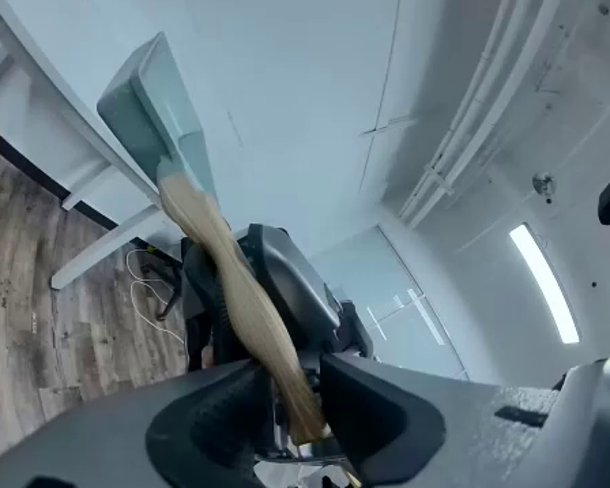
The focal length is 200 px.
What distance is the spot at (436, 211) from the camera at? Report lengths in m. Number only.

2.86

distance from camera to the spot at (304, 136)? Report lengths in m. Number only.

1.42

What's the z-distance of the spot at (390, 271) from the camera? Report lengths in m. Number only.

2.74

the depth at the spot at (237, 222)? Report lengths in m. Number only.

1.81

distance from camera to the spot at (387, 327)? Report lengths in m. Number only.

2.46

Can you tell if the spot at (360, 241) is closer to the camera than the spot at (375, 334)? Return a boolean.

false

